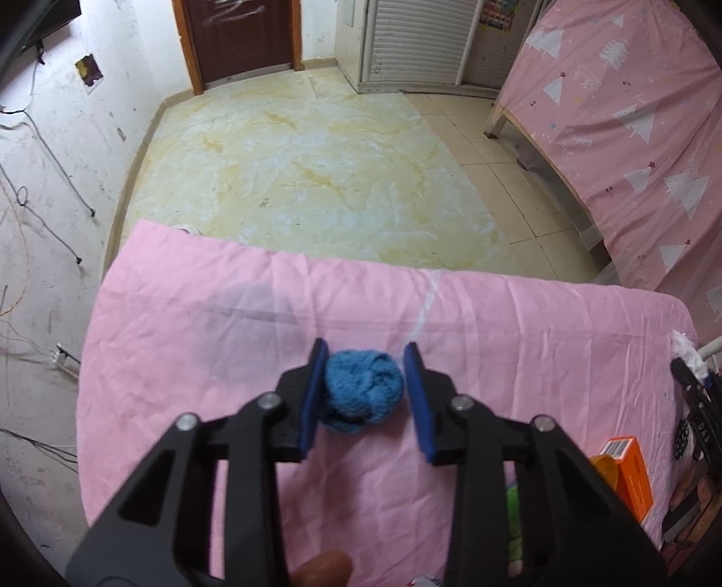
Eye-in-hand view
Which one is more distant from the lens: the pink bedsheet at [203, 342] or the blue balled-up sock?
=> The pink bedsheet
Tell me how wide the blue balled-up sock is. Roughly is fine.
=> 3 cm
